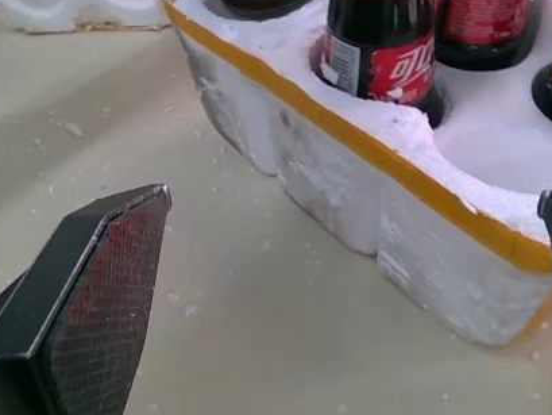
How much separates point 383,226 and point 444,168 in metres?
0.059

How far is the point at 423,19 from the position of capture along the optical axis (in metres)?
0.213

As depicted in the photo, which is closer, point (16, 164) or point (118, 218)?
point (118, 218)

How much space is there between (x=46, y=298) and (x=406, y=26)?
0.186 meters

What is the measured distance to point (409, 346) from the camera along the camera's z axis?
10.45 inches

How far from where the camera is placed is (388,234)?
0.242 metres

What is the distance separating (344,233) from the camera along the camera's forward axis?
0.282 meters

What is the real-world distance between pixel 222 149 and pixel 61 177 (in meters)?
0.110

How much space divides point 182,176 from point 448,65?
17.8 centimetres

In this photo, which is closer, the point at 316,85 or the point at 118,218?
the point at 118,218

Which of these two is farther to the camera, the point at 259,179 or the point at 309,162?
the point at 259,179

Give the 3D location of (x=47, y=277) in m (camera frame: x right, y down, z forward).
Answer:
(-0.028, 0.009, 0.067)

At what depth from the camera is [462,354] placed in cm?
26.1

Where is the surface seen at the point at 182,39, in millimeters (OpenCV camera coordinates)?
(-54, -97, 302)

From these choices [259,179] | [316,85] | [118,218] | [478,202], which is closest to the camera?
[118,218]

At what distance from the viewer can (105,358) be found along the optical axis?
0.235ft

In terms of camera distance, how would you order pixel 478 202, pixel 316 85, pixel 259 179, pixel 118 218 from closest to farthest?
pixel 118 218
pixel 478 202
pixel 316 85
pixel 259 179

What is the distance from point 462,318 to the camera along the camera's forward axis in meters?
0.234

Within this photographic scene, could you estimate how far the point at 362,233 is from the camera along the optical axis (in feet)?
0.872

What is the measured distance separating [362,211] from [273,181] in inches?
3.83

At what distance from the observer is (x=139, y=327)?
8.5 cm

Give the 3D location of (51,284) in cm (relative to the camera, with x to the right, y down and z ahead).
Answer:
(-2.7, 0.9, 6.5)

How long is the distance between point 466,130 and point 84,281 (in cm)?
21.9
